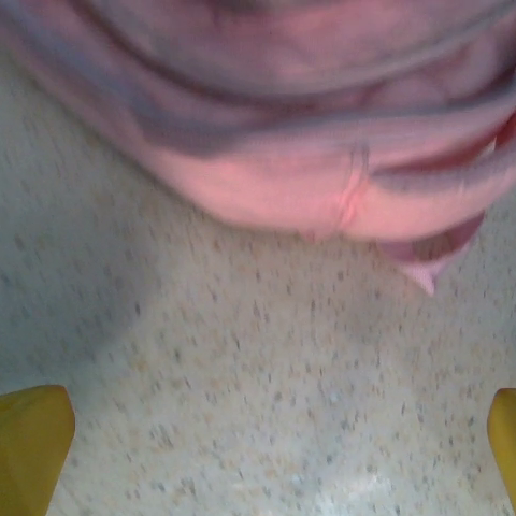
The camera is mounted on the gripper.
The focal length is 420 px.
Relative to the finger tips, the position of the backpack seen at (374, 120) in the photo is higher.
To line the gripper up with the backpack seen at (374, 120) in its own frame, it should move 3.7 cm right and 4.6 cm up.
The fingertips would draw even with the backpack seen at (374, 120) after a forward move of 10.6 cm.
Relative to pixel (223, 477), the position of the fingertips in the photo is higher.
